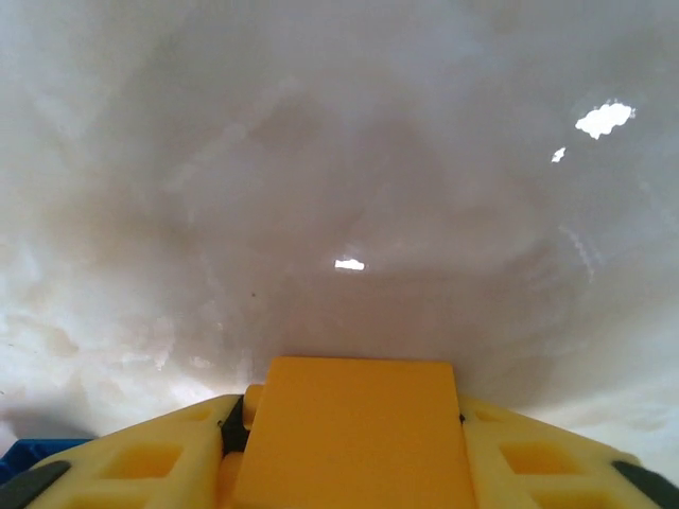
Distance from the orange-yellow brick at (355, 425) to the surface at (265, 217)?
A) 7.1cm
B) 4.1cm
B) 4.1cm
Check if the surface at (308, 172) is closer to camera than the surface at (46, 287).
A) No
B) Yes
B) Yes
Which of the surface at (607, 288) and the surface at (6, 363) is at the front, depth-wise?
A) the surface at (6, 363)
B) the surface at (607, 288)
B) the surface at (607, 288)
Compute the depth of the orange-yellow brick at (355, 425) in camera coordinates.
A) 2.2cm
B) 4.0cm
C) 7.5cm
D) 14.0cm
C) 7.5cm
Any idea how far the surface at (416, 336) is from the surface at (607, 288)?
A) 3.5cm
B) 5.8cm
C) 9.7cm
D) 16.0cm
A) 3.5cm
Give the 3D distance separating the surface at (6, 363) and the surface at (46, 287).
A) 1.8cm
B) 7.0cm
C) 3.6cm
C) 3.6cm
